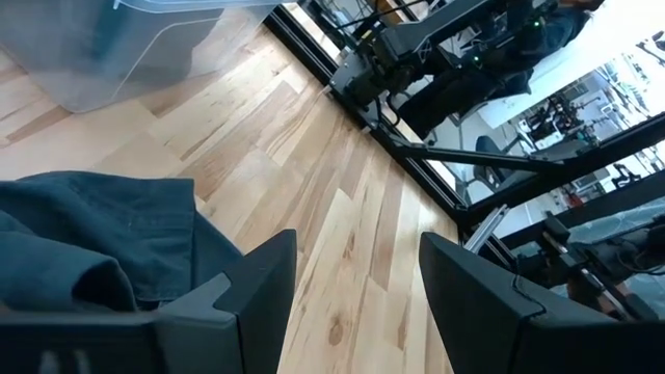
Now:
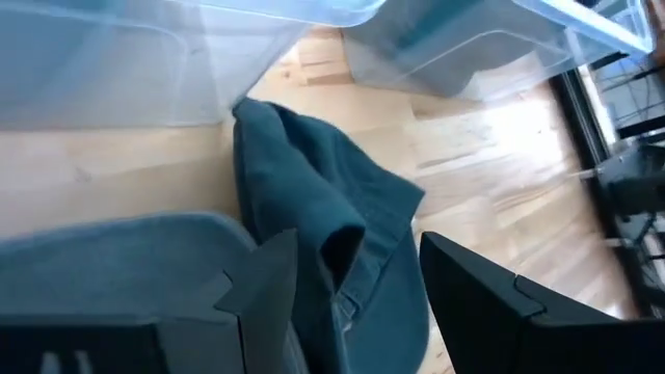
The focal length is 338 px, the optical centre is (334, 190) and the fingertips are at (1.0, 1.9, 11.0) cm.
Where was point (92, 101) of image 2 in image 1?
out of view
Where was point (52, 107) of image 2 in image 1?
out of view
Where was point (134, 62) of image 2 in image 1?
out of view
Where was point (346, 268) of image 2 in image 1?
[123, 295]
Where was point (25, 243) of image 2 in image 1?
out of view
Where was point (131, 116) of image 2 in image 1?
out of view
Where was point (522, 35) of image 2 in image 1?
[197, 21]
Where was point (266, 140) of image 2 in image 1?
out of view
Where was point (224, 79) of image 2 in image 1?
out of view
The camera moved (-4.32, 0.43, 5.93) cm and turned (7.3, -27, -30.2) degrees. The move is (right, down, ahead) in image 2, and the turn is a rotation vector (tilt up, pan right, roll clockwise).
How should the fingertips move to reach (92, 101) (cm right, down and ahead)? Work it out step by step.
Same point in image 1: out of view, so can't triangulate
Depth by eye: about 15.6 cm
Right of the camera: about -11.3 cm
Down from the camera: about -4.2 cm
Offset = (right, down, depth) - fingertips = (-11.3, -4.2, 15.6) - (1.0, 1.9, 11.0) = (-12.3, -6.1, 4.6) cm
Between the fingers? no
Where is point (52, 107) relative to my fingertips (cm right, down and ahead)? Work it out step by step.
Same point in image 1: out of view, so can't triangulate
Depth by eye: about 15.5 cm
Right of the camera: about -13.2 cm
Down from the camera: about -3.9 cm
Offset = (right, down, depth) - fingertips = (-13.2, -3.9, 15.5) - (1.0, 1.9, 11.0) = (-14.2, -5.8, 4.5) cm
Between the fingers? no
